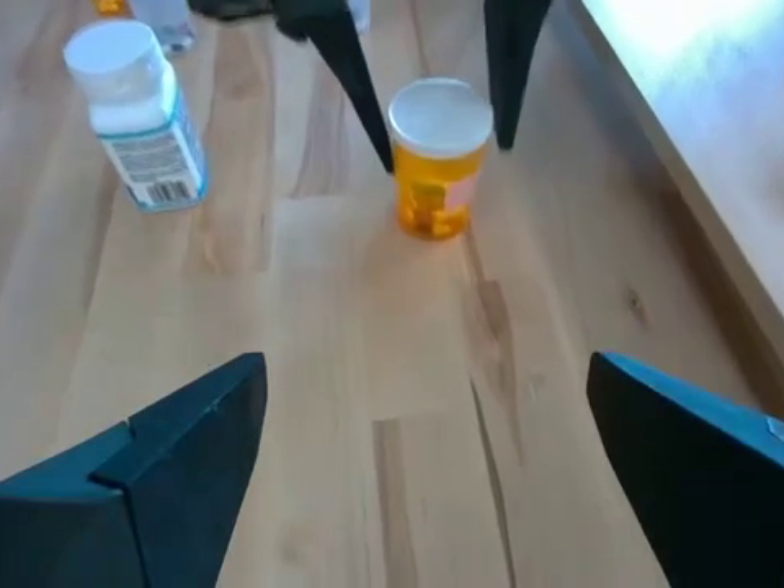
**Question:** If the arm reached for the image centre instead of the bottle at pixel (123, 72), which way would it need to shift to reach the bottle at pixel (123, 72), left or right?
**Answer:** left

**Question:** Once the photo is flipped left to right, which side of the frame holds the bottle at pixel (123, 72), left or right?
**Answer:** right

